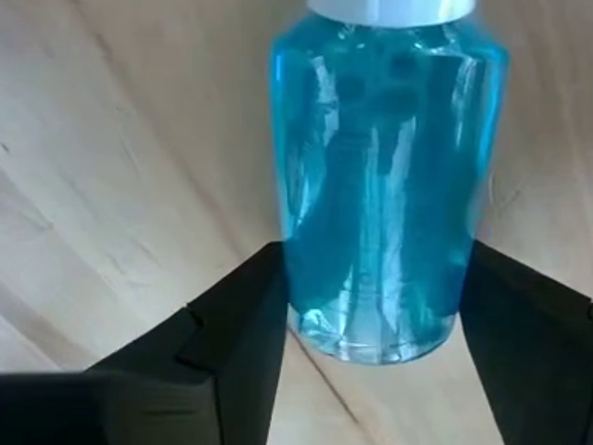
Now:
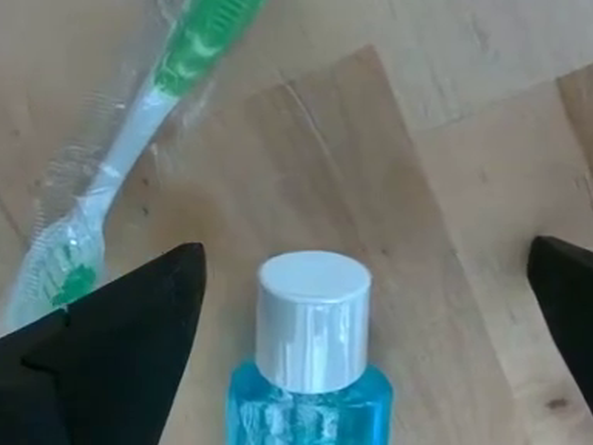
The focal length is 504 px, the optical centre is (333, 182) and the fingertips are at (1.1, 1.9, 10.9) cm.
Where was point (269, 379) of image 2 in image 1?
[332, 16]
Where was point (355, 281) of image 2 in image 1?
out of view
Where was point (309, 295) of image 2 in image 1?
out of view
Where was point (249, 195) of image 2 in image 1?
out of view
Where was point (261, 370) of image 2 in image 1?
[319, 10]
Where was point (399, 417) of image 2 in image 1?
[507, 96]
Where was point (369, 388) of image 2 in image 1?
[480, 37]
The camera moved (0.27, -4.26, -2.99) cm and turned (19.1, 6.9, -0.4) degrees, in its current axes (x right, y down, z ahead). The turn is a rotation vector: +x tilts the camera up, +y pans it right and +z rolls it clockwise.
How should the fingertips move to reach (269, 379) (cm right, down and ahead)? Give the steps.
Same point in image 1: (332, 16)
Lens distortion: small
Without the rotation = (332, 16) rotated by (-19.1, -6.9, 0.4) degrees = (273, 189)
Parallax in y = 189 − 379 = -190 px
Pixels from centre = 189 − 182 = 7 px
Depth = (focal length × move down − pixels from centre × move ahead) ÷ parallax = (504 × (-4.26) − 7 × (-2.99)) ÷ (-190) = (-2147.04 − (-20.93)) ÷ (-190) = -2126.11 ÷ (-190) = 11.2 cm
Right of the camera = (x − centre x) × depth ÷ focal length = (269 − 333) × 11.2 ÷ 504 = -1.4 cm
Down from the camera = (y − centre y) × depth ÷ focal length = (379 − 182) × 11.2 ÷ 504 = 4.4 cm
From the fingertips = (right, down, depth) − fingertips = (-1.4, 4.4, 11.2) − (1.1, 1.9, 10.9) = (-2.5, 2.5, 0.3) cm
Between the fingers? no
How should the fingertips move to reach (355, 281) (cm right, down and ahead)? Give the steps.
Same point in image 1: out of view, so can't triangulate
Depth ≈ 10.2 cm
Right of the camera = (x − centre x) × depth ÷ focal length = (355 − 333) × 10.2 ÷ 504 = 0.4 cm
Down from the camera = (y − centre y) × depth ÷ focal length = (281 − 182) × 10.2 ÷ 504 = 2.0 cm
From the fingertips = (right, down, depth) − fingertips = (0.4, 2.0, 10.2) − (1.1, 1.9, 10.9) = (-0.7, 0.1, -0.7) cm
Between the fingers? yes
